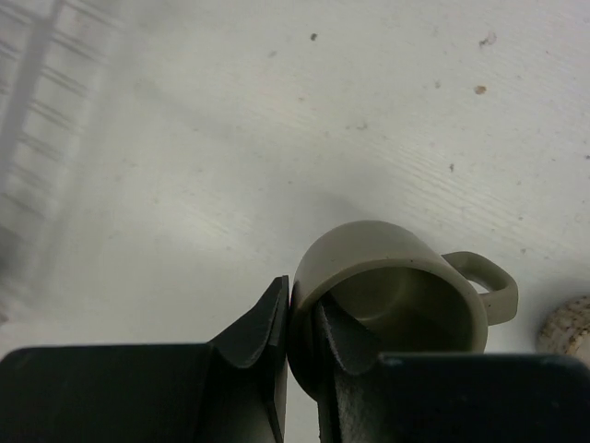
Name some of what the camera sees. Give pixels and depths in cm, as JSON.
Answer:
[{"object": "tan mug", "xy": [396, 295], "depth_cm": 15.7}]

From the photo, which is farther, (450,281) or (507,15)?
(507,15)

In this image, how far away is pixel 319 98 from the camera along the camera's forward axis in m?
0.23

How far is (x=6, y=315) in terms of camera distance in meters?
0.31

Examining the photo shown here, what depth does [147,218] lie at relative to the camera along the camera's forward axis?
0.27 m

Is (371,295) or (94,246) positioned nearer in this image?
(371,295)

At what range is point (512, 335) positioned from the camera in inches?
8.90

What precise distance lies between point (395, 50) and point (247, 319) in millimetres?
199

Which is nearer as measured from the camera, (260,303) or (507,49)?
(260,303)

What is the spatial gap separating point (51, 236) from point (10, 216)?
0.04 m

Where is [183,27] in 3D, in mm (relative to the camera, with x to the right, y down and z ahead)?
(-82, -139, 249)

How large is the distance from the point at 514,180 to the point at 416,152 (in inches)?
2.38

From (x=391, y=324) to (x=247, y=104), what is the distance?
0.565 ft

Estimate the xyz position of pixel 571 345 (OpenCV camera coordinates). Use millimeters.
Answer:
(145, 64, 194)

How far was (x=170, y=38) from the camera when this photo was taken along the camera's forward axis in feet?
0.83

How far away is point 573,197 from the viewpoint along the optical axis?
0.692 feet

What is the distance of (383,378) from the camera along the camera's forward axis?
37 millimetres

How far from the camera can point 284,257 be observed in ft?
0.83
